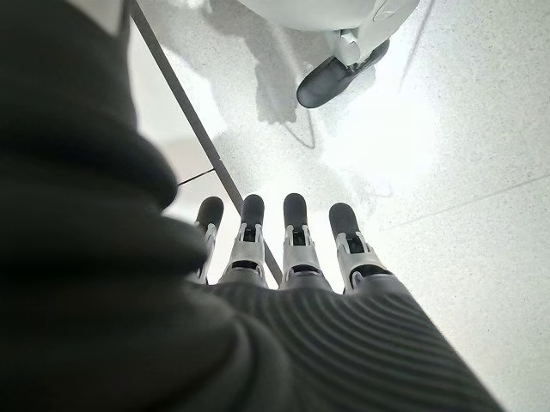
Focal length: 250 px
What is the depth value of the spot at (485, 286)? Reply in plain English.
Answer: The camera's distance to the spot at (485, 286) comes out to 22.1 inches.
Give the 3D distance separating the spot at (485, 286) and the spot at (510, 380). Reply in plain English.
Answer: The Euclidean distance from the spot at (485, 286) to the spot at (510, 380) measures 10.7 inches.
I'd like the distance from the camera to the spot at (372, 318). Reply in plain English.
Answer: Measured from the camera, the spot at (372, 318) is 2.5 inches away.
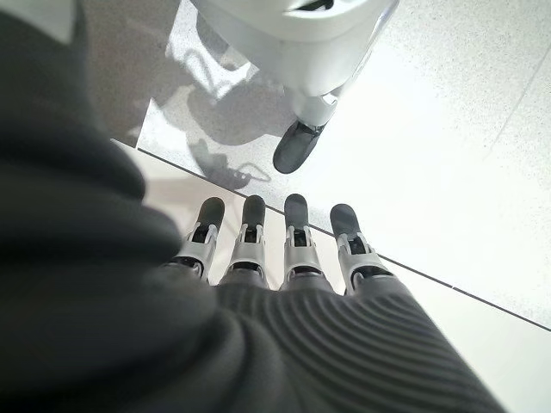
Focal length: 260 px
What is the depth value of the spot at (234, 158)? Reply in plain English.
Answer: The camera's distance to the spot at (234, 158) comes out to 22.5 inches.
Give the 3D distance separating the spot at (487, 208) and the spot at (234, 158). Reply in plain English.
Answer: The Euclidean distance from the spot at (487, 208) to the spot at (234, 158) measures 21.4 inches.
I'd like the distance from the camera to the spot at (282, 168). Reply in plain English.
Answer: Measured from the camera, the spot at (282, 168) is 21.6 inches away.
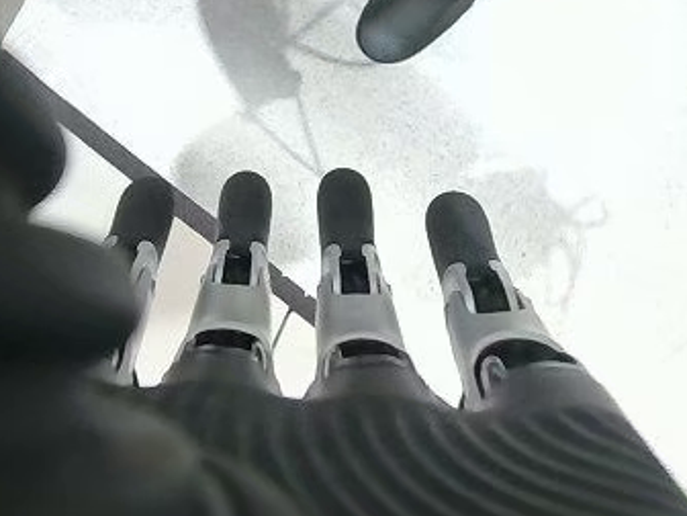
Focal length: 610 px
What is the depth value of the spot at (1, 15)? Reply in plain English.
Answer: The camera's distance to the spot at (1, 15) comes out to 22.0 inches.
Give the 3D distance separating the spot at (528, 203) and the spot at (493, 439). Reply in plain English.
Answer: The Euclidean distance from the spot at (528, 203) to the spot at (493, 439) measures 21.2 inches.
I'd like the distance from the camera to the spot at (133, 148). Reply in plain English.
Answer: Measured from the camera, the spot at (133, 148) is 23.0 inches away.
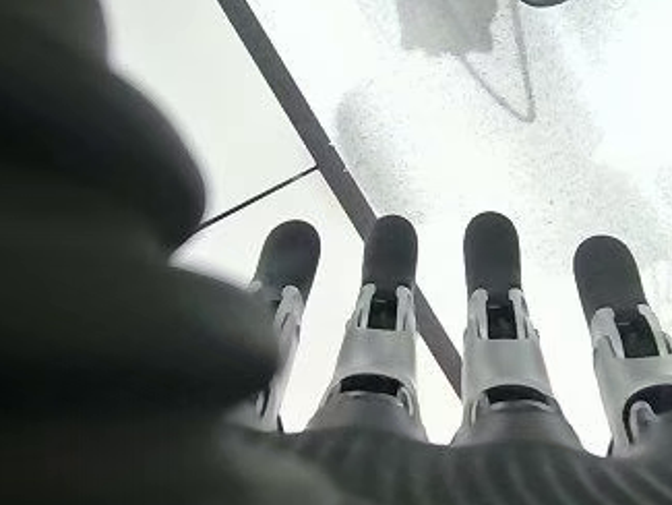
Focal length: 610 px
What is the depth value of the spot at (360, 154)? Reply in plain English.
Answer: The camera's distance to the spot at (360, 154) comes out to 24.5 inches.
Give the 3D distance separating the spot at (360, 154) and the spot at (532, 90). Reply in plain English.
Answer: The Euclidean distance from the spot at (360, 154) to the spot at (532, 90) measures 7.0 inches.
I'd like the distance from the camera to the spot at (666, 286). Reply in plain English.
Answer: Measured from the camera, the spot at (666, 286) is 22.1 inches away.
